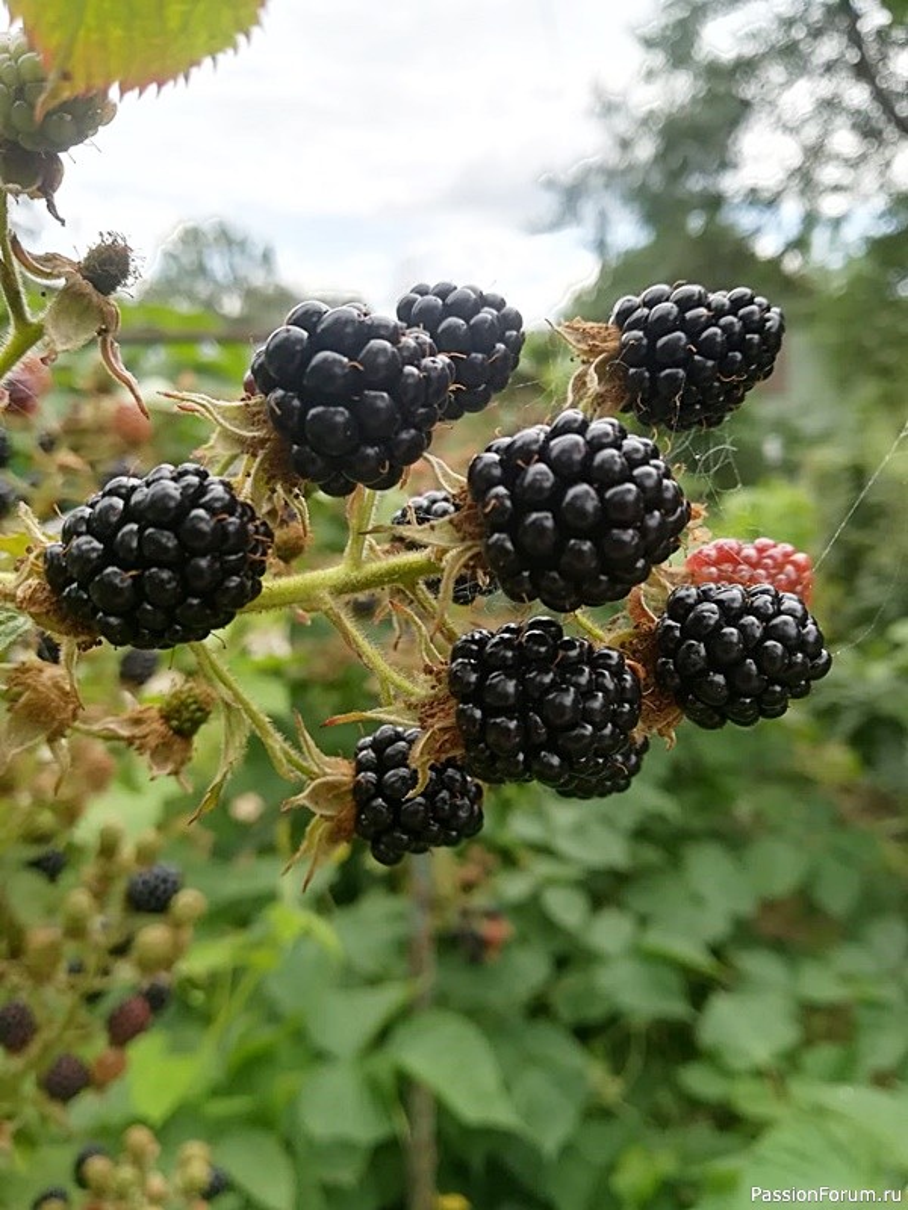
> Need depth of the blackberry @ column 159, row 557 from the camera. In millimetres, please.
172
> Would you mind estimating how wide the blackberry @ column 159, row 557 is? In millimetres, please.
18
